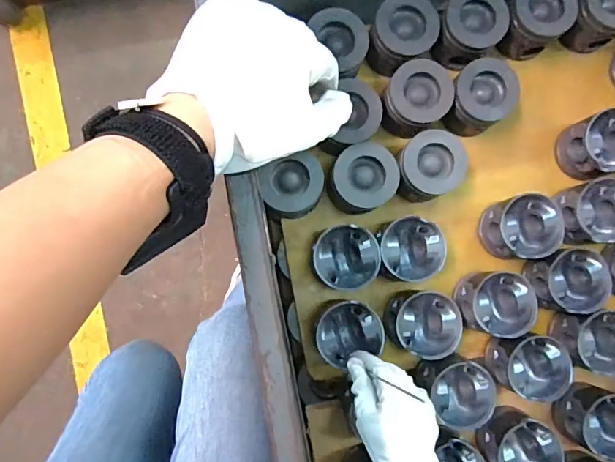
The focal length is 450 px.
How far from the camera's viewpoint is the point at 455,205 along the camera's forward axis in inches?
27.29

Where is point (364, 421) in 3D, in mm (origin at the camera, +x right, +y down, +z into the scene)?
(58, 195, 458)

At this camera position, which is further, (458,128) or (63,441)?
(458,128)

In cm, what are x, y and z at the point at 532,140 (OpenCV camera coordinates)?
(34.6, -13.8, 70.9)

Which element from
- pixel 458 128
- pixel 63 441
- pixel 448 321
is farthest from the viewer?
pixel 458 128

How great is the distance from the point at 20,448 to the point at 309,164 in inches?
30.76

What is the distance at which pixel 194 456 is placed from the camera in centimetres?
41.6

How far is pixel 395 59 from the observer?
2.158ft

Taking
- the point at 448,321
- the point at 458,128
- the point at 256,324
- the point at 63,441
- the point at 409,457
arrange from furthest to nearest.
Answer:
1. the point at 458,128
2. the point at 448,321
3. the point at 63,441
4. the point at 409,457
5. the point at 256,324

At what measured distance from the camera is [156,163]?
0.712ft

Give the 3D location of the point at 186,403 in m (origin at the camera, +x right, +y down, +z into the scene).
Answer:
(-0.121, 0.171, 0.442)

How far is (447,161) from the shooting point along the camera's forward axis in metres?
0.627

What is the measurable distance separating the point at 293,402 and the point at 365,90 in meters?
0.453

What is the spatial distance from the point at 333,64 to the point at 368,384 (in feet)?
1.062

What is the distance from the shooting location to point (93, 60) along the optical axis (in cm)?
100.9

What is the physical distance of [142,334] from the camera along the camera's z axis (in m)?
0.935

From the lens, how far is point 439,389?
0.592m

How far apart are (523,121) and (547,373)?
374 millimetres

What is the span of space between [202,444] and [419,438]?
8.60 inches

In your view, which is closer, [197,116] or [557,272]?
[197,116]

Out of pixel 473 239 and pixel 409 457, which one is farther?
pixel 473 239

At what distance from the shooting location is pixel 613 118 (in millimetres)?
670

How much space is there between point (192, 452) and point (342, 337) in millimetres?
271
